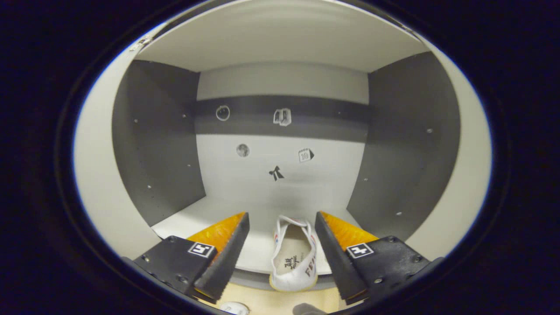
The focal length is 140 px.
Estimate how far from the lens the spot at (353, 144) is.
~31.7 cm
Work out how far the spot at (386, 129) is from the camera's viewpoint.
~21.1 cm
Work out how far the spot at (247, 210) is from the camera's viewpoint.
~35.7 cm
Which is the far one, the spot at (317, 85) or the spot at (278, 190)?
the spot at (278, 190)
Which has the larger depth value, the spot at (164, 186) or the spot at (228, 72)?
the spot at (228, 72)
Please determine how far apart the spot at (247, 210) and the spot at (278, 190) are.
~10.4 cm
